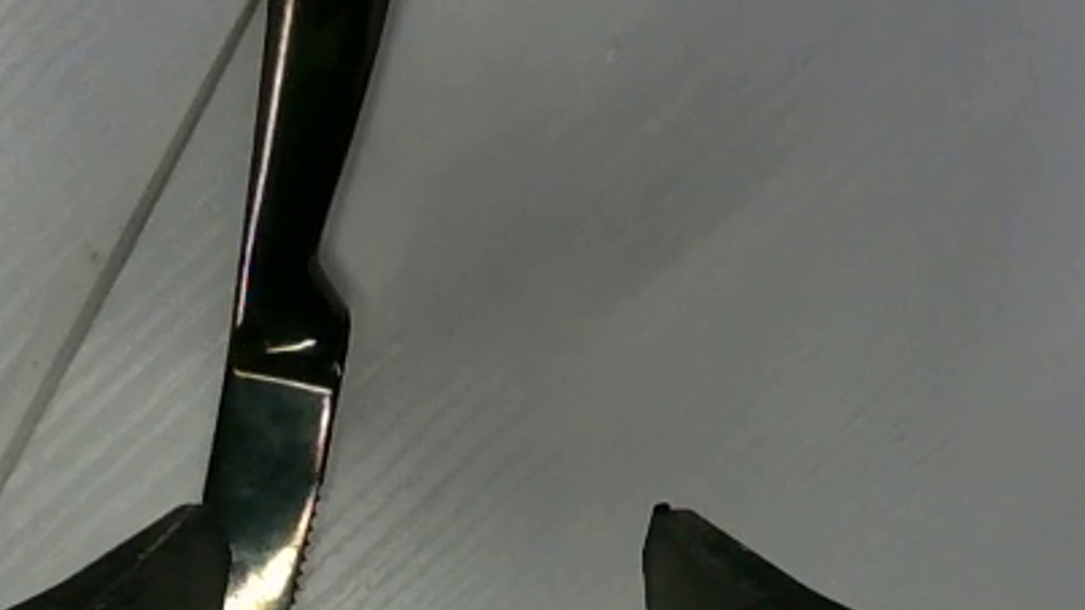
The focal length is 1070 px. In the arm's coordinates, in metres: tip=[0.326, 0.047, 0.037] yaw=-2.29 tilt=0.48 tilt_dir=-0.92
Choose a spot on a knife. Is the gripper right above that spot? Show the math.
Knife: at (300, 147)
Where the gripper would land: (412, 430)
Error right in the picture ≈ -0.016 m
Error up in the picture ≈ 0.049 m
Picture right, in the arm's axes = (cos(yaw), sin(yaw)) = (cos(-2.29), sin(-2.29)) = (-0.659, -0.752)
Picture up, in the arm's axes = (-sin(yaw), cos(yaw)) = (0.752, -0.659)
Move = error right × picture right + error up × picture up = -0.016 × (-0.659, -0.752) + 0.049 × (0.752, -0.659) = (0.047, -0.020) m
New position = tip + move = (0.326, 0.047) + (0.047, -0.020) = (0.373, 0.027) m
Distance to move = √(0.047² + (-0.020)²) = 0.051 m
Lined up (within 0.02 m)? 0.051 ≥ 0.02, so no
